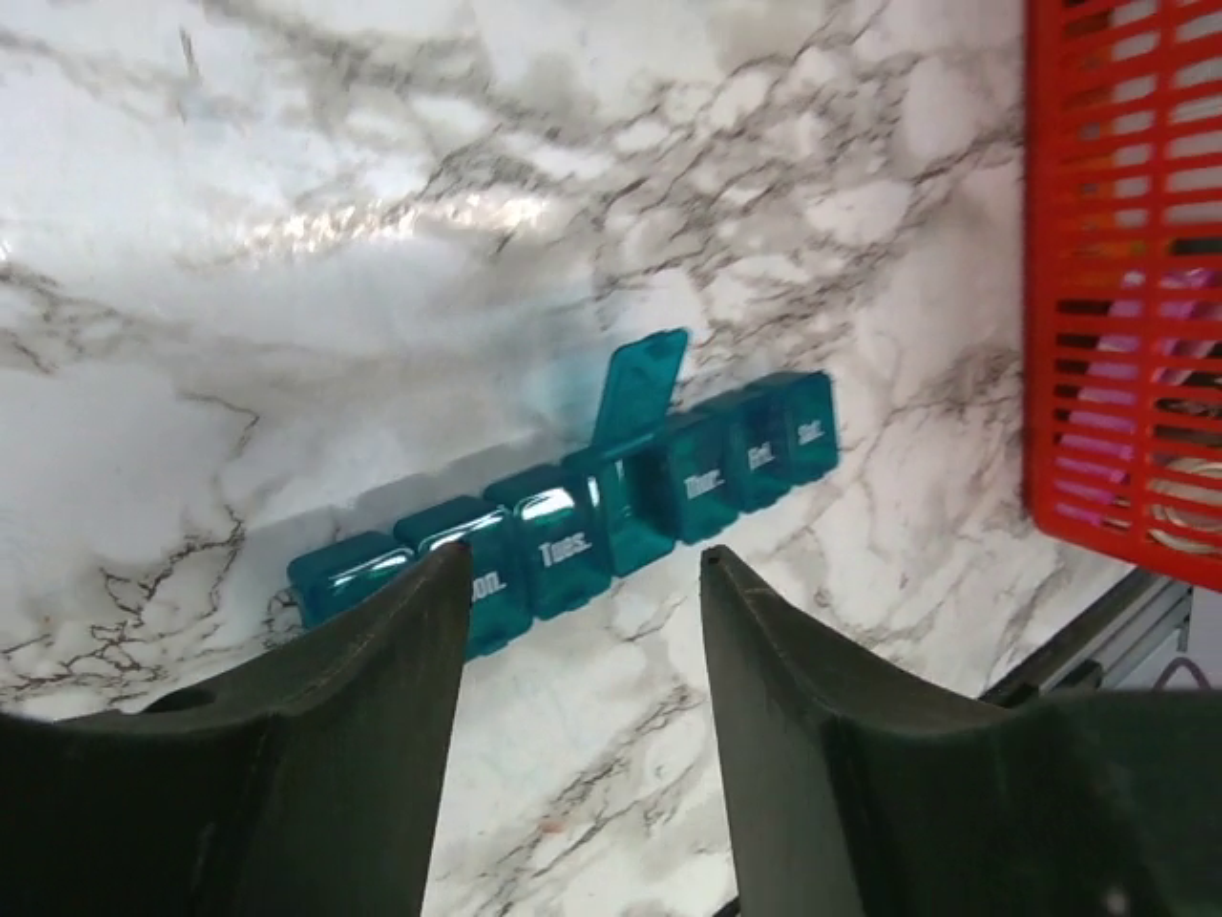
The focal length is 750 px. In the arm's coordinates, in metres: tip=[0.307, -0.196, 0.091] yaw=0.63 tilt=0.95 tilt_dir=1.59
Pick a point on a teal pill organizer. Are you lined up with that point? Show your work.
Teal pill organizer: pixel (472, 520)
Going straight down, the gripper lands at: (436, 509)
Error right in the image ≈ 0.006 m
Error up in the image ≈ -0.002 m
Image right, in the arm's axes = (cos(yaw), sin(yaw)) = (cos(0.63), sin(0.63)) = (0.808, 0.589)
Image up, in the arm's axes = (-sin(yaw), cos(yaw)) = (-0.589, 0.808)
Move = error right * image right + error up * image up = 0.006 * (0.808, 0.589) + (-0.002) * (-0.589, 0.808) = (0.006, 0.002) m
Target = tip + move = (0.307, -0.196) + (0.006, 0.002) = (0.313, -0.194) m
Distance to move = sqrt(0.006^2 + 0.002^2) = 0.006 m
Lined up (within 0.02 m)? 0.006 < 0.02, so yes
